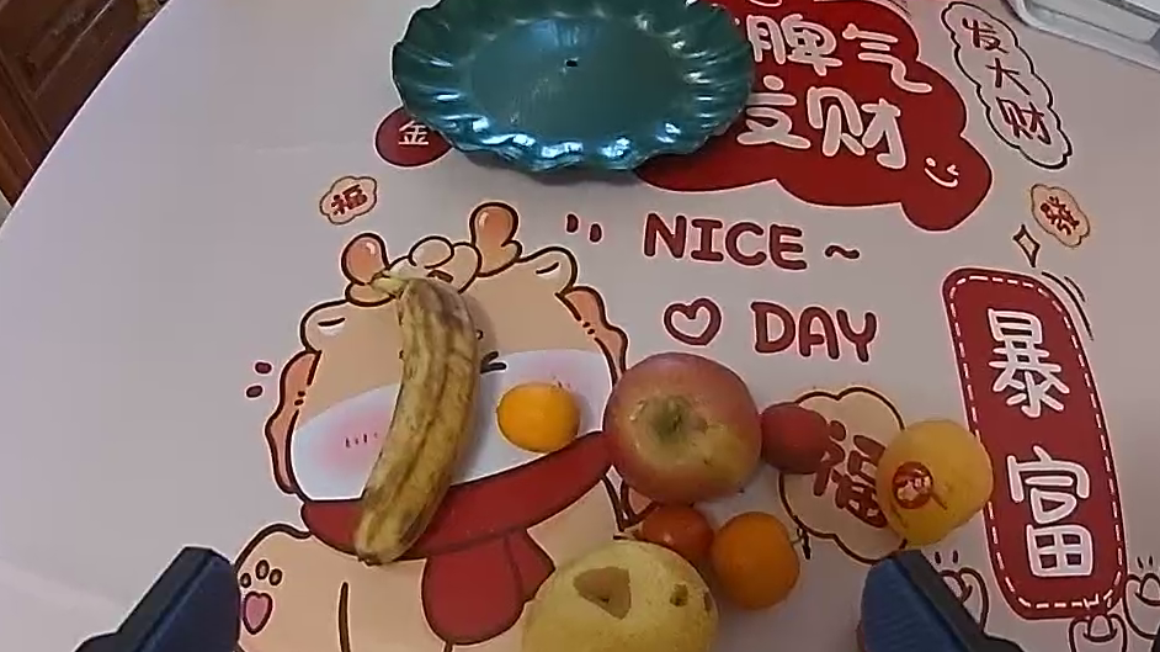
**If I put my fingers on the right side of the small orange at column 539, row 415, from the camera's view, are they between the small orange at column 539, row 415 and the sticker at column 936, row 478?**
Yes.

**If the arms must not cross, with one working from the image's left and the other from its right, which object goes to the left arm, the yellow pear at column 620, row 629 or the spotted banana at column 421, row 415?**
The spotted banana.

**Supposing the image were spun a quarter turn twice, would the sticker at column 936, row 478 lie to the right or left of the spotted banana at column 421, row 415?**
Left.

